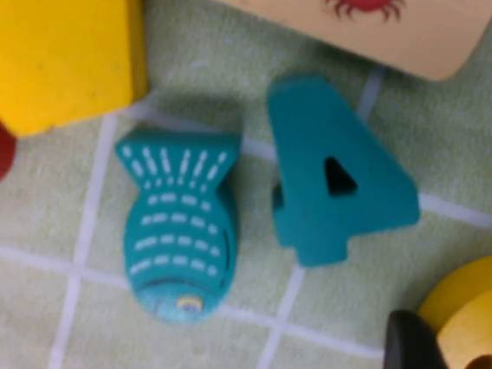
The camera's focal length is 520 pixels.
- teleop here, will the teal fish fit between the pads at 10 mm open? (Y/N)
- N
- From this vantage point, how far off is the yellow block?
- About 102 mm
- Can you estimate how long the teal fish is?
- About 44 mm
